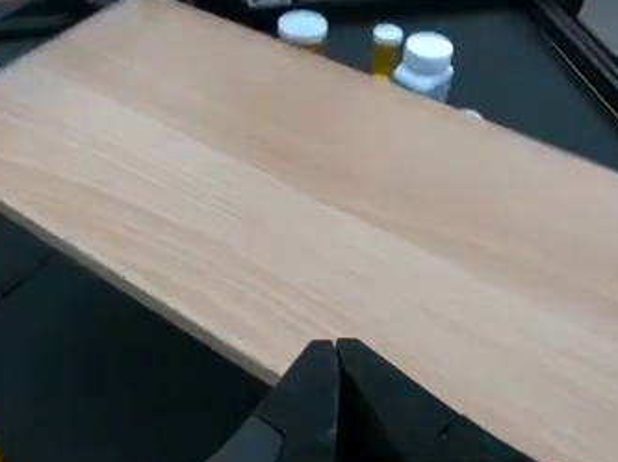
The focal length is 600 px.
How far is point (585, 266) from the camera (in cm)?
26.4
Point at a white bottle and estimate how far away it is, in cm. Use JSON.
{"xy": [422, 77], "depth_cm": 50.4}
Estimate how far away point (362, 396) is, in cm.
8.2
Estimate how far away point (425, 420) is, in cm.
7.2
